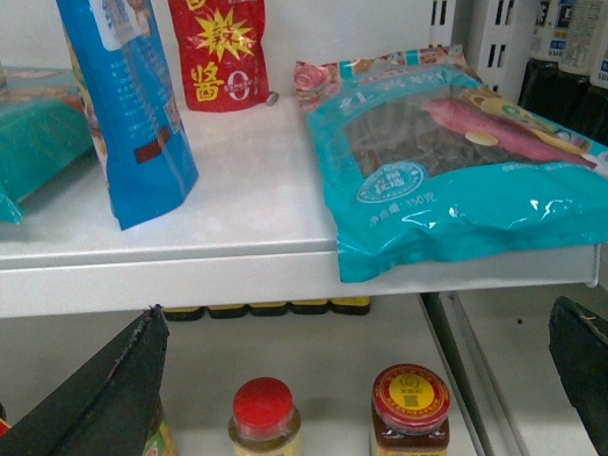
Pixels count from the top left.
What distance separates pixel (606, 359) from the camera in centimetres?
8.2 cm.
what depth is pixel (427, 225) at
(in centimetres)
24.4 cm.
Taking depth into account, what's the distance between pixel (512, 14) and pixel (340, 239) in centimetres?
44.9 cm.
Please give distance of pixel (427, 225) from pixel (328, 208). (in centimetres)
6.1 cm.
From where the camera sits, does pixel (519, 328) lie nearer than pixel (340, 239)? Reply YES or NO.
NO.
What's the camera's distance to pixel (192, 273) in centimetres?
27.3 cm.
From the camera's viewpoint, is pixel (512, 14) closer in than pixel (328, 208)? Reply YES or NO.
NO.
